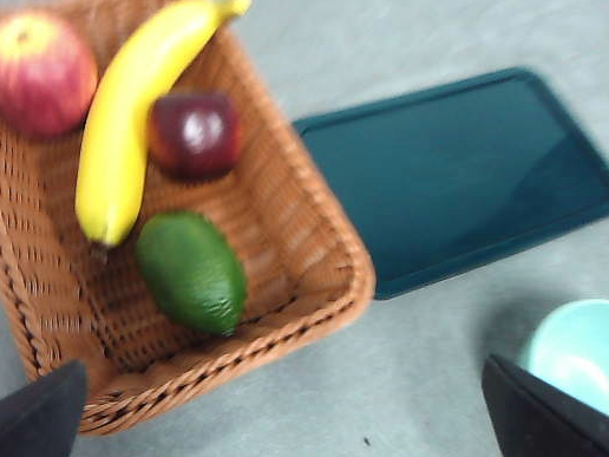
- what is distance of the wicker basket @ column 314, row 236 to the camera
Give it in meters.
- 0.346 m.
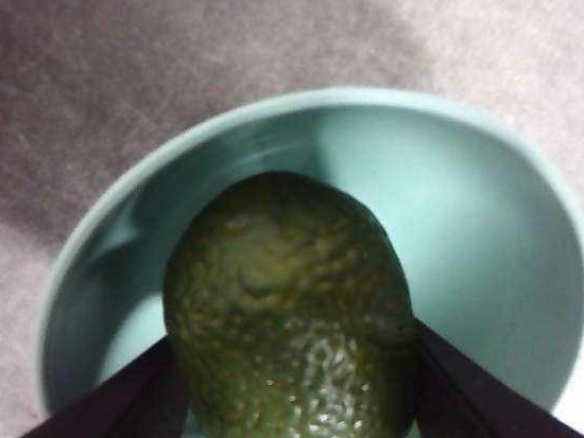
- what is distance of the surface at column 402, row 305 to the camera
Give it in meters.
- 0.097 m.
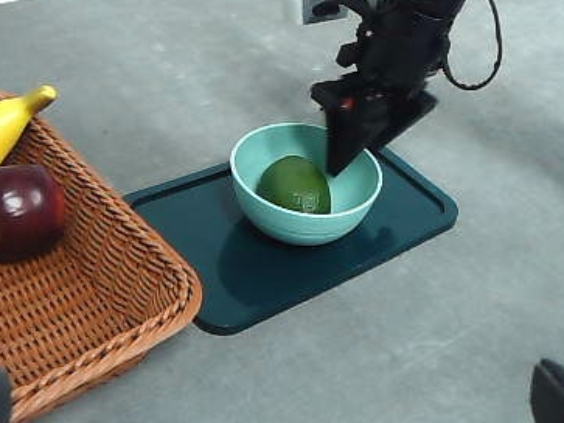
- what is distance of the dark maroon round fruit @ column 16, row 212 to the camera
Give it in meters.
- 0.472 m.
